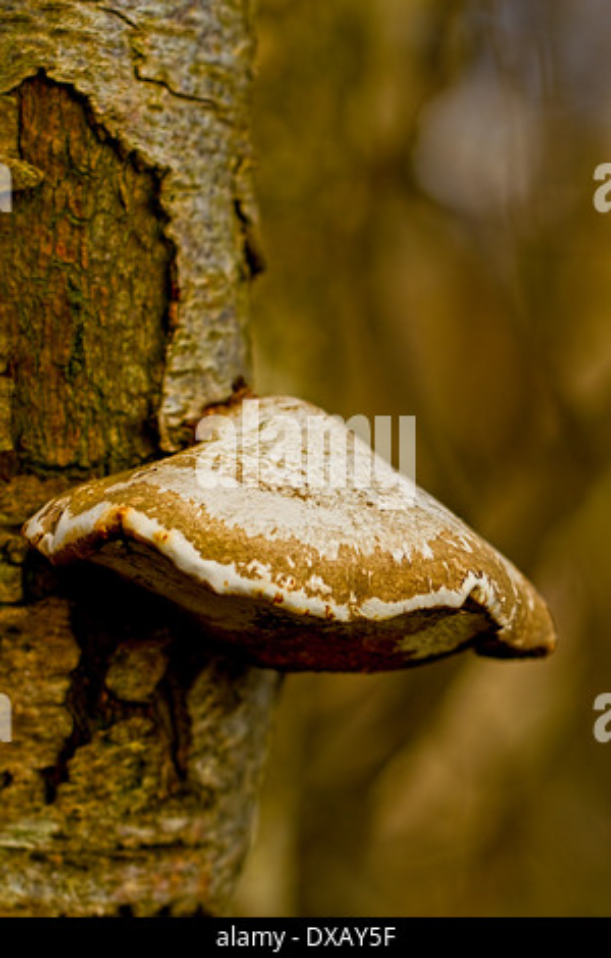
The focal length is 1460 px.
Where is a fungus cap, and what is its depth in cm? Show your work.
Pixel: (298, 549)
Edges: (53, 500), (550, 618)
Size in pixels = sqrt((550 - 53)**2 + (618 - 500)**2) = 511 px
True size ~ 14.0 cm
Depth = focal length * true size / size in pixels = 1460 * 14.0 / 511 = 40.0 cm
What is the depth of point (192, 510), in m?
0.385
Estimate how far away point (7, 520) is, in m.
0.448
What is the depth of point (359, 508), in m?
0.408
